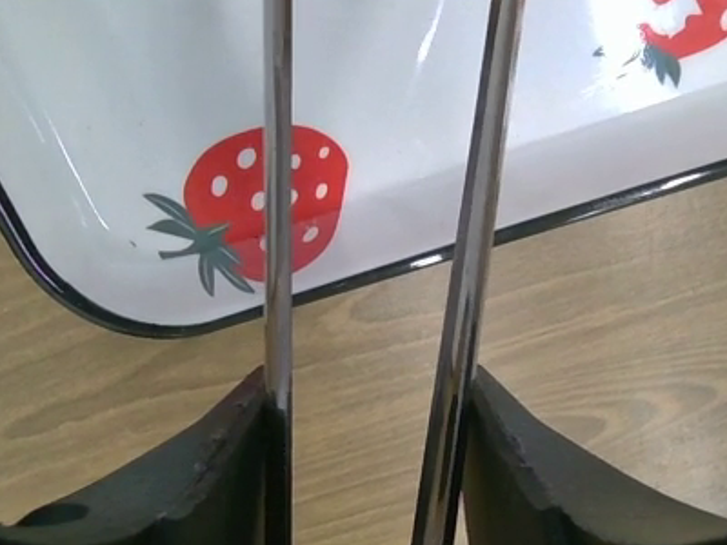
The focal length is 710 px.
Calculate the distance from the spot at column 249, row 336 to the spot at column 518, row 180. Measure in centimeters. 10.3 centimetres
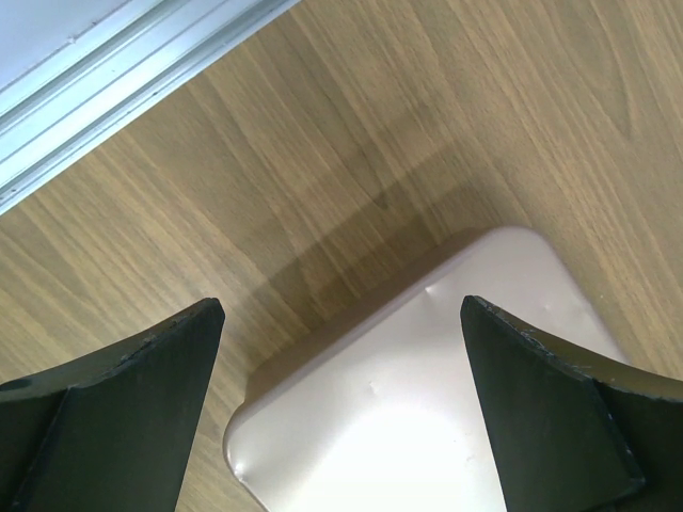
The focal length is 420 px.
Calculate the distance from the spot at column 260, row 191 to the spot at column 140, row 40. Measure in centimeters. 10.8 centimetres
